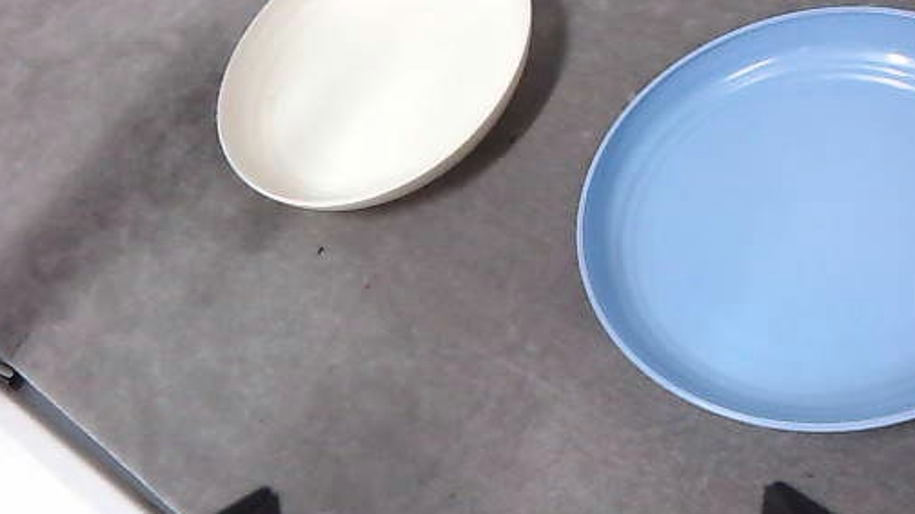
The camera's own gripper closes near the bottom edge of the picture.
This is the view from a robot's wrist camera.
| the white plate seen at (376,60) lateral offset from jaws | left: 88 millimetres |
| the blue plate seen at (834,213) lateral offset from jaws | right: 135 millimetres |
| the blue plate seen at (834,213) depth from viewpoint | 355 millimetres |
| gripper advance needed to reach the white plate seen at (376,60) | 417 millimetres |
| hand-cam up/down offset from the gripper's centerline to the white plate seen at (376,60) | up: 36 millimetres |
